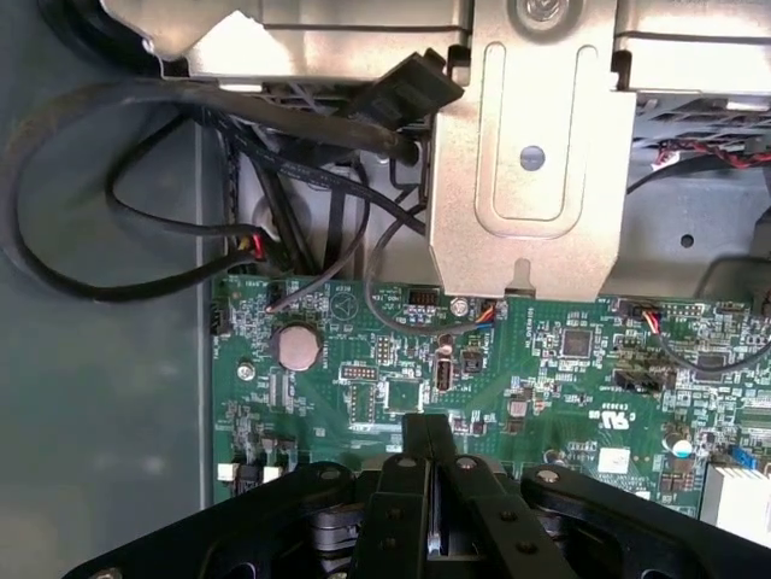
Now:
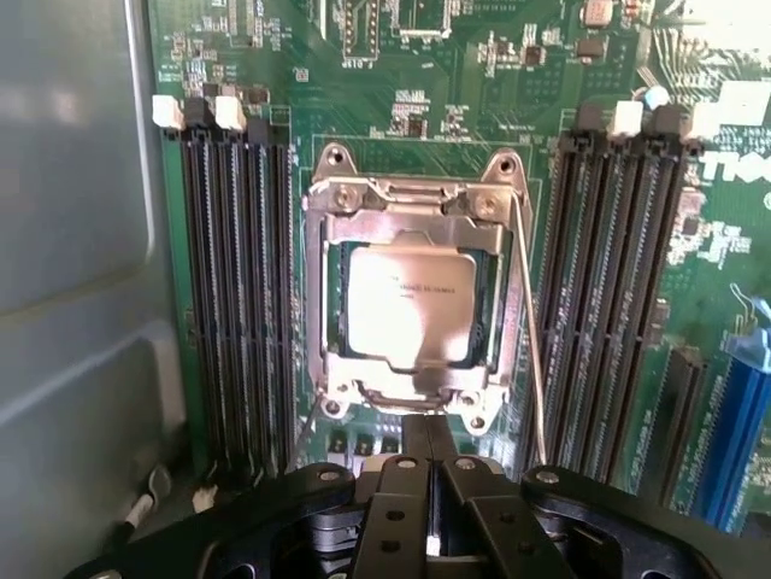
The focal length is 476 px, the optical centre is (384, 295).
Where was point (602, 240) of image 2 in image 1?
hidden
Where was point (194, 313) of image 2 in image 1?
out of view
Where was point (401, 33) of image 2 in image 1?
[390, 411]
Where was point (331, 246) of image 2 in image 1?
hidden
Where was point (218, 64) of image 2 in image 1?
[260, 422]
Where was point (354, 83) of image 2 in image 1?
[357, 439]
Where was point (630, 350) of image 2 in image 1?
out of view
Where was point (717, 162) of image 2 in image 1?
hidden
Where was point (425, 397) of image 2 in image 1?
out of view
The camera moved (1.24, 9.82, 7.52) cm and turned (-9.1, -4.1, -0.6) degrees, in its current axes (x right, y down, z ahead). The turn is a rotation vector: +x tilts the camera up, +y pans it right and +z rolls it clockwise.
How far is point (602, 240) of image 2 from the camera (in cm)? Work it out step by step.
Match in image 1: hidden, so can't triangulate
Depth ≈ 15.1 cm
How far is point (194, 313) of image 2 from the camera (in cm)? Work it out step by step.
Match in image 1: out of view, so can't triangulate
Depth ≈ 17.9 cm
